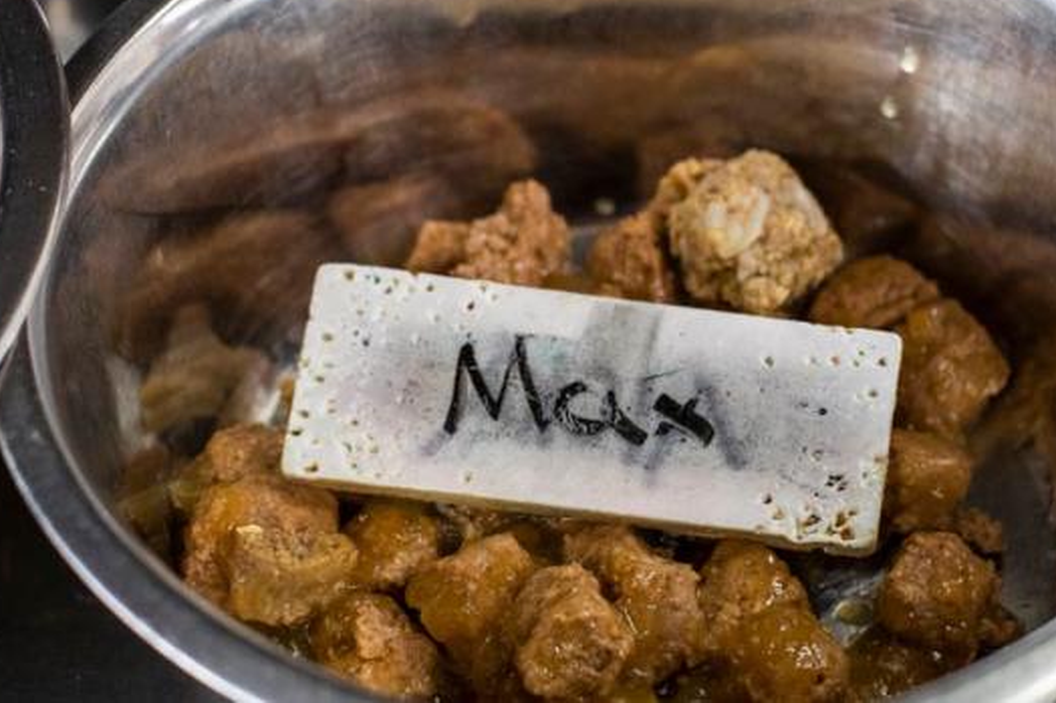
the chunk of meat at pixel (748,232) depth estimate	14.6 in
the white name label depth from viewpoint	13.9 in
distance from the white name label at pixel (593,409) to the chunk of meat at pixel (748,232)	1.4 in
